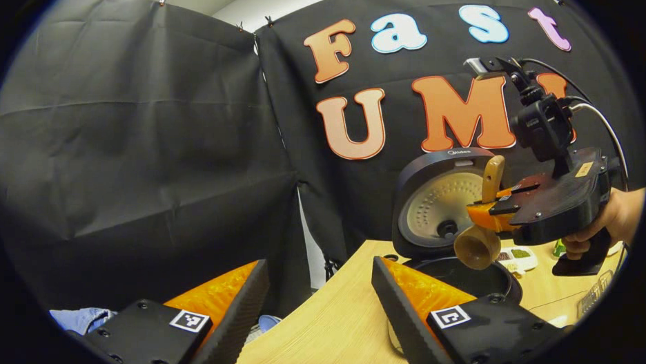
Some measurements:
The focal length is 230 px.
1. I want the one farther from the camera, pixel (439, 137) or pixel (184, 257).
pixel (439, 137)
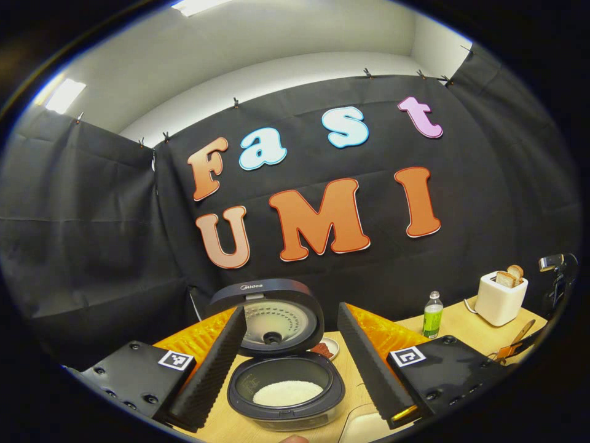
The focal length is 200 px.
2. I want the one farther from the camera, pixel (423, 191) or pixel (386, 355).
pixel (423, 191)
